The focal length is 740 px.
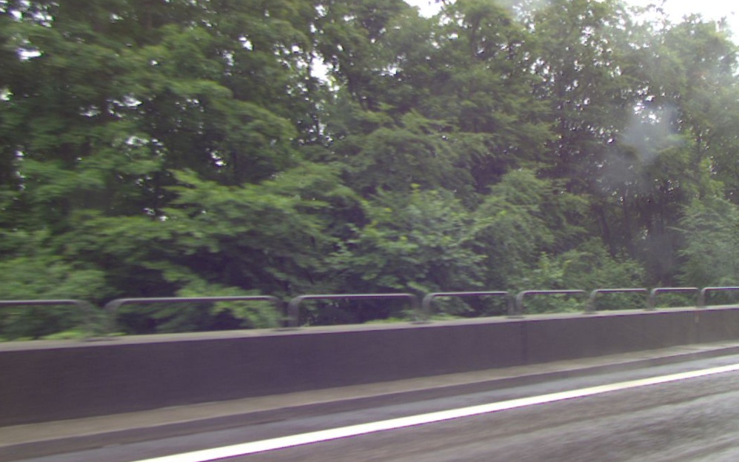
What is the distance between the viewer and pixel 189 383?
7.71 m

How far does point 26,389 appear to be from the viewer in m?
6.81

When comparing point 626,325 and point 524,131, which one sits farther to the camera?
point 524,131

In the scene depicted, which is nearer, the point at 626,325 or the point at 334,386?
the point at 334,386

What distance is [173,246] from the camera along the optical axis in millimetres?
15331

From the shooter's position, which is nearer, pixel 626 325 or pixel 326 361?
pixel 326 361

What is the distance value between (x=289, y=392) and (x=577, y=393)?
12.0ft

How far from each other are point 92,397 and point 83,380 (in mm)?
185

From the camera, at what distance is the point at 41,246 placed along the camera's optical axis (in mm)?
15683

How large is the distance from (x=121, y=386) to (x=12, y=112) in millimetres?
11169

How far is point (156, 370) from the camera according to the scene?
24.8 ft

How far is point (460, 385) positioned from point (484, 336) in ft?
5.08

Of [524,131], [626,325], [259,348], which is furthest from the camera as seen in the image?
[524,131]

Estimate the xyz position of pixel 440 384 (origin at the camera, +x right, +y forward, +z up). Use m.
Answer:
(0.90, 9.07, -1.84)

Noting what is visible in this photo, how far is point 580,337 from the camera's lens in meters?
12.0

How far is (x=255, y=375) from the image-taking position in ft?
27.1

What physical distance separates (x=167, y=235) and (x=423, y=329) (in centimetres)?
580

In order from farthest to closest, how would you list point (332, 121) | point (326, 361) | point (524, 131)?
point (524, 131) > point (332, 121) > point (326, 361)

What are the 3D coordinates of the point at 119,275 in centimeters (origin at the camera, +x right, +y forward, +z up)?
(-548, 1632, -97)

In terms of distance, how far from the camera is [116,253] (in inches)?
626

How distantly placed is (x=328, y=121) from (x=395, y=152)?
253 cm

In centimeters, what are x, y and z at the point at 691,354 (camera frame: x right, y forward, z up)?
(575, 1281, -211)

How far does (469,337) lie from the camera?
34.2 feet
